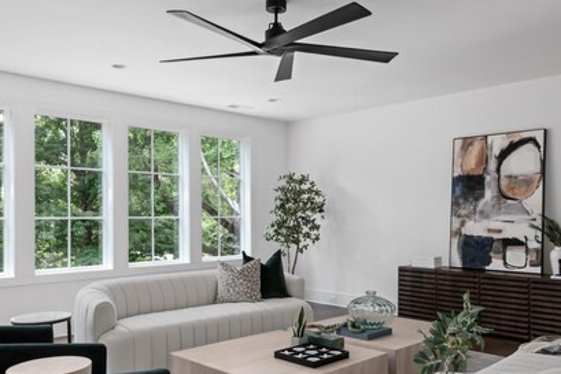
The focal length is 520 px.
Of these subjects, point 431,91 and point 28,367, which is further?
point 431,91

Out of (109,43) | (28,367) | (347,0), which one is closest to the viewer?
(28,367)

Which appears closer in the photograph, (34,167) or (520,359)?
(520,359)

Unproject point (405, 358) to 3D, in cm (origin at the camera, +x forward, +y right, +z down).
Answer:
(354, 87, 119)

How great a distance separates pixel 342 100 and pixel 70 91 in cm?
314

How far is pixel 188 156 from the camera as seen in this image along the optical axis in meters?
6.83

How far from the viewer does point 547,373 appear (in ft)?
5.81

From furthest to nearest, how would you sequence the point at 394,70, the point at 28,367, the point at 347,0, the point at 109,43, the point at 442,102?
the point at 442,102 → the point at 394,70 → the point at 109,43 → the point at 347,0 → the point at 28,367

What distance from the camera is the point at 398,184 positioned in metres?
6.65

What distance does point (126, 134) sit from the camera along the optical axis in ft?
20.5

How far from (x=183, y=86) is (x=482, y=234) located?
3.69 metres

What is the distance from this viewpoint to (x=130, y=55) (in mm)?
4658

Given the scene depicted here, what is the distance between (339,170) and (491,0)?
403 cm

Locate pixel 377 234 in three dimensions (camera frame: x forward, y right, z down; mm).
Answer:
(6837, 1289, 639)

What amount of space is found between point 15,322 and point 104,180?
8.16 ft

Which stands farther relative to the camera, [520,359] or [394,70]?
[394,70]

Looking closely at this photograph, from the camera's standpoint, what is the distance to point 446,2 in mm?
3482

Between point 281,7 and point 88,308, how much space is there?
8.50 feet

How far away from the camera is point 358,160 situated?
7.10 meters

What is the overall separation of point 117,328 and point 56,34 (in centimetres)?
231

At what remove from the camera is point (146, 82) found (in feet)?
18.5

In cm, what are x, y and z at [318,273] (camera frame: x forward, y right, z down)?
(751, 56, 126)

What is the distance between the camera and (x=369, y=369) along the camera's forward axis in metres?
3.21
